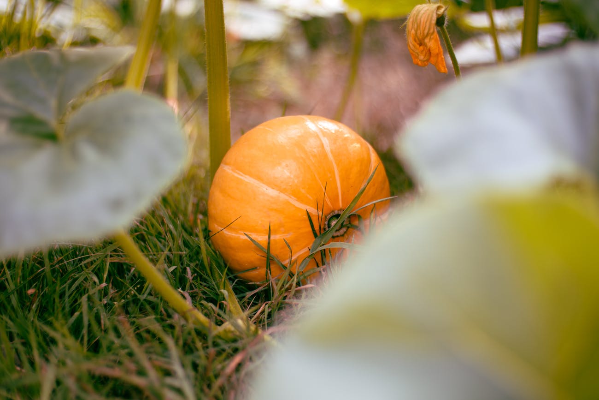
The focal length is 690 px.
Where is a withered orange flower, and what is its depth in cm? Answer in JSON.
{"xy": [425, 36], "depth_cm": 76.3}
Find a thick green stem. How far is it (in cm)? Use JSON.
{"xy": [168, 288], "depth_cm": 66.7}
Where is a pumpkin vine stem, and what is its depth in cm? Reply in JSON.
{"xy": [353, 66], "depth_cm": 117.8}
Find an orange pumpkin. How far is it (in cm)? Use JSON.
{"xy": [290, 191], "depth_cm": 81.5}
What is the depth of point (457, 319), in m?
0.47
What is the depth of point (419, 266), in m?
0.47
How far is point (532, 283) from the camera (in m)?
0.47
